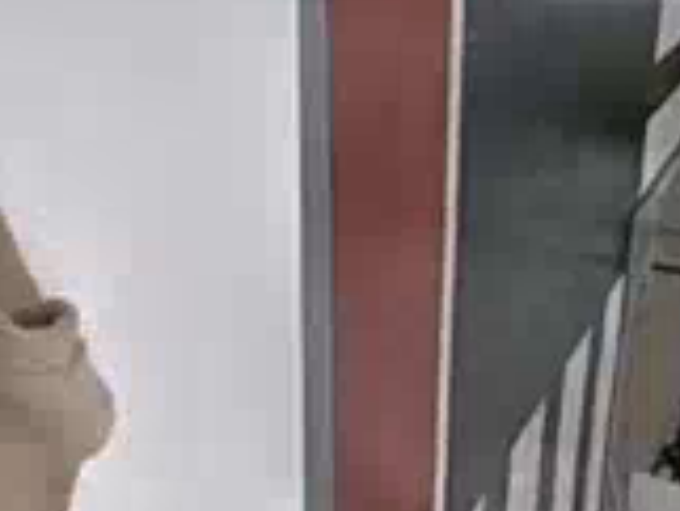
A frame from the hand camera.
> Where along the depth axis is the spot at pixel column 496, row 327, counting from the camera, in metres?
4.106
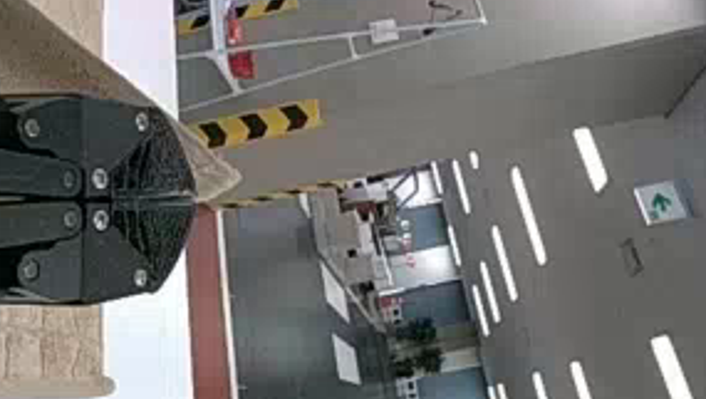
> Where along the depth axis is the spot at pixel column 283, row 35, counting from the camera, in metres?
2.600
